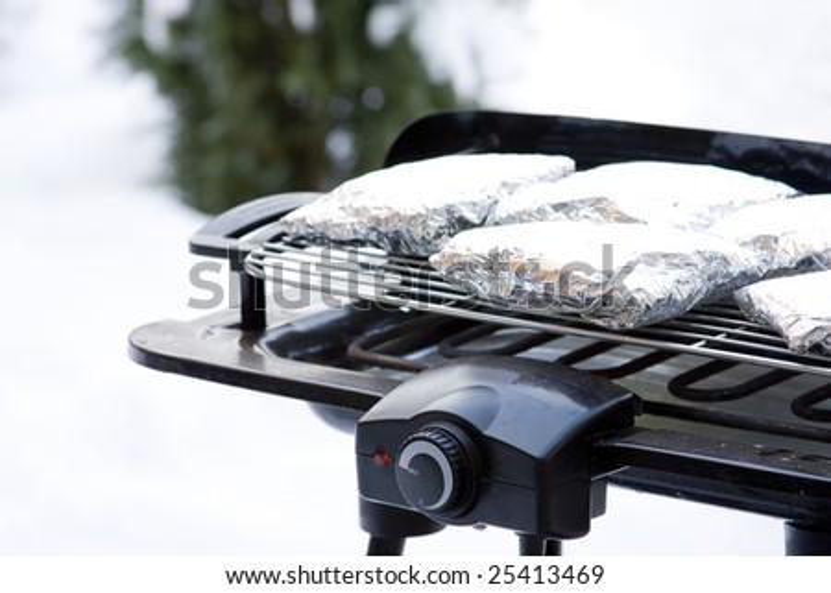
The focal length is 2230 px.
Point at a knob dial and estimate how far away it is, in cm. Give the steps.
Location: (436, 470)
Endpoints: (433, 425), (440, 514)
Apparent size = sqrt((440 - 433)**2 + (514 - 425)**2) = 89 px
Real size ~ 4.1 cm
Depth = focal length * real size / apparent size = 2230 * 4.1 / 89 = 102.7 cm
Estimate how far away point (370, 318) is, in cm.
129.8
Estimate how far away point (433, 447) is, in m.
1.014
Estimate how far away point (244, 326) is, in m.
1.216
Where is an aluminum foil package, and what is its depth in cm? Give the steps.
Location: (593, 270)
Endpoints: (431, 263), (759, 274)
Apparent size = sqrt((759 - 431)**2 + (274 - 263)**2) = 328 px
Real size ~ 15.8 cm
Depth = focal length * real size / apparent size = 2230 * 15.8 / 328 = 107.4 cm
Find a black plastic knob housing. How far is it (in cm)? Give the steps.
Location: (493, 446)
Endpoints: (357, 449), (630, 423)
Apparent size = sqrt((630 - 357)**2 + (449 - 423)**2) = 274 px
Real size ~ 12.6 cm
Depth = focal length * real size / apparent size = 2230 * 12.6 / 274 = 102.5 cm
